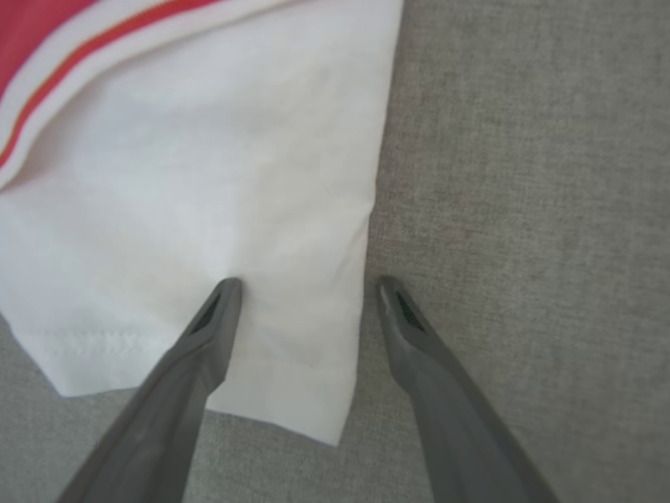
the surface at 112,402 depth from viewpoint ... 0.105 m.
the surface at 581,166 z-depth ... 0.086 m.
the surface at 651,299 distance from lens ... 0.082 m.
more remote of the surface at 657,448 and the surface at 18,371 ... The surface at 18,371.
